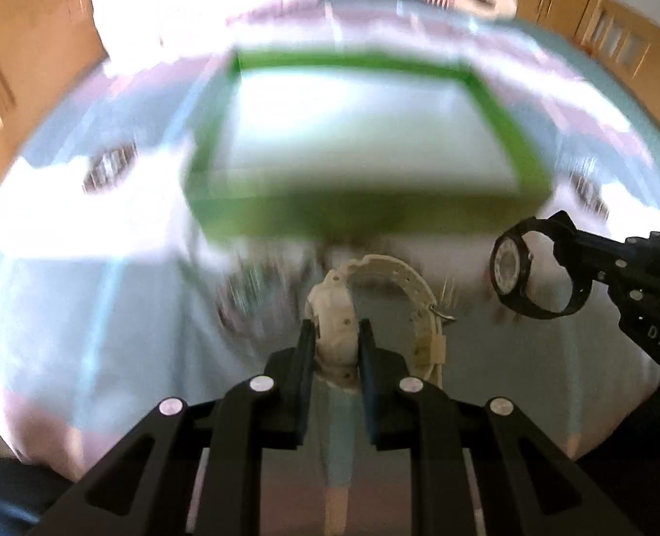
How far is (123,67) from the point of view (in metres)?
0.379

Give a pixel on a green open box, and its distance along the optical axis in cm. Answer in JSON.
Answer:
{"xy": [286, 221], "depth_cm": 20.3}

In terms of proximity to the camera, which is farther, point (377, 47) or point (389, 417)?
point (377, 47)

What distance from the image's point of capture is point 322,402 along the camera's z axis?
7.07 inches

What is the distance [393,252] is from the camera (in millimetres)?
229

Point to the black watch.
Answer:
[514,267]

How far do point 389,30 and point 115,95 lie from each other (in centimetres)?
51.6

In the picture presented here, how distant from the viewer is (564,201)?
0.269m

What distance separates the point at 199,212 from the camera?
0.185m

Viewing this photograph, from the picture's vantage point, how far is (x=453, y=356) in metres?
0.196

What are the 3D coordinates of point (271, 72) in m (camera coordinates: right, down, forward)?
(-0.066, -0.216, 0.275)

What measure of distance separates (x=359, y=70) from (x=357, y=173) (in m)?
0.135

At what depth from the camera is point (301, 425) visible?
6.8cm

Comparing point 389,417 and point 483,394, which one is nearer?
point 389,417

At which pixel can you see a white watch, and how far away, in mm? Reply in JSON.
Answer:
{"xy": [383, 298], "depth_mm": 213}

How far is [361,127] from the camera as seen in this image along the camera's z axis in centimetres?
29.1

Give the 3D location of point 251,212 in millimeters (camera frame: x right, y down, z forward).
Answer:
(-52, -36, 190)

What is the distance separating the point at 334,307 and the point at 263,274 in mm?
112

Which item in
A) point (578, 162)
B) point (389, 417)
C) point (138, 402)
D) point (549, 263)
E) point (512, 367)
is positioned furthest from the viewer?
point (578, 162)
